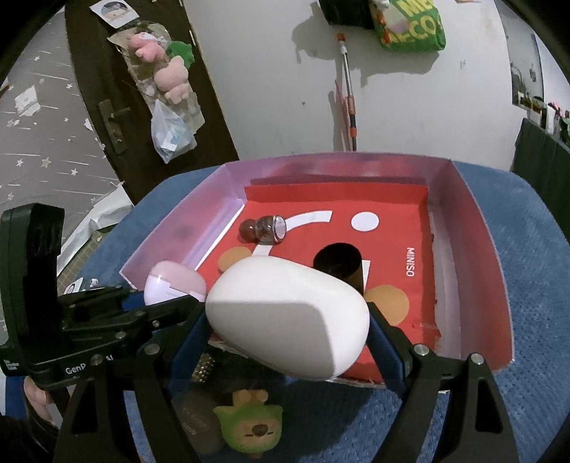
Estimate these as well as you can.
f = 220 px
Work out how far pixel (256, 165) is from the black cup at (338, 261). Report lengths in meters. Roughly 0.195 meters
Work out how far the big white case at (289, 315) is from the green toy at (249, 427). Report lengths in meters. Roughly 0.082 meters
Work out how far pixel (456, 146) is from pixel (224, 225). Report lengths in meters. Roughly 1.239 meters
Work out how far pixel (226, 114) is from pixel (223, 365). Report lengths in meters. Roughly 1.417 meters
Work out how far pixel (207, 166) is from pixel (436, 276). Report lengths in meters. Roughly 1.235 meters
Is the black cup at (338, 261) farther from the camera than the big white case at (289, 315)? Yes
